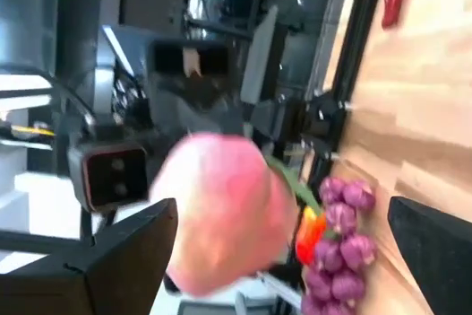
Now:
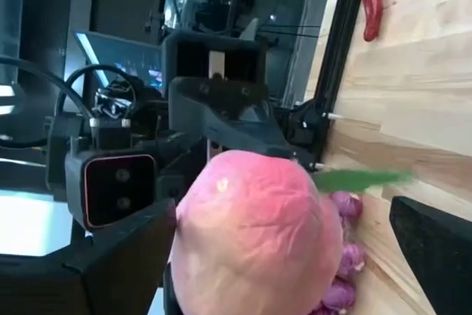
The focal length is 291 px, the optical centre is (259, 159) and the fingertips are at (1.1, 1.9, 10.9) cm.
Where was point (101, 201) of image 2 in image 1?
[101, 188]
